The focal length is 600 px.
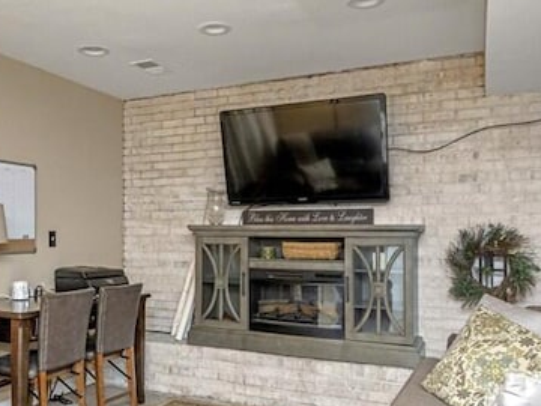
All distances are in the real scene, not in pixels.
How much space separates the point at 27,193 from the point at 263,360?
195cm

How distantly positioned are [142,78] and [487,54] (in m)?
2.35

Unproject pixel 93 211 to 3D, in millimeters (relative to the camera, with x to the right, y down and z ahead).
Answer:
(-1377, 63, 4576)

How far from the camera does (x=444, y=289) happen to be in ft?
13.4

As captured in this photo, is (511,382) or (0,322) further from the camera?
(0,322)

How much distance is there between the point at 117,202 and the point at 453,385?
10.5 feet

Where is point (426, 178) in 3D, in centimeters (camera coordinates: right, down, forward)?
(102, -16, 419)

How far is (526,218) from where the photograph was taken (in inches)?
156

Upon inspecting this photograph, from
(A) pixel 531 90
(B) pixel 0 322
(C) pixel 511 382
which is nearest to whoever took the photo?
(C) pixel 511 382

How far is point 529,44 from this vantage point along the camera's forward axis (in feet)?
9.60

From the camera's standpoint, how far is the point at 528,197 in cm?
396

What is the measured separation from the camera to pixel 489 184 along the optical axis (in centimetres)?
404

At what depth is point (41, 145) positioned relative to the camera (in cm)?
403

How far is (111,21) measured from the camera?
3.22 meters

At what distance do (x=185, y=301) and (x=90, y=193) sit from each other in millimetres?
1113

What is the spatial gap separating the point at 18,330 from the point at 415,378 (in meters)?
1.96

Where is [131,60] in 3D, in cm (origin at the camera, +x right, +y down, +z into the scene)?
(-92, -93, 393)

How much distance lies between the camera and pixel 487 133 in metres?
4.08

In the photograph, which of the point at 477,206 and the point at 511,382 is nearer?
the point at 511,382

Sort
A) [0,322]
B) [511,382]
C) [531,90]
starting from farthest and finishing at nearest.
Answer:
1. [531,90]
2. [0,322]
3. [511,382]

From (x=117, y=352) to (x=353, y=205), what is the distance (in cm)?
191

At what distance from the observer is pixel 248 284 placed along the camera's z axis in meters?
4.23
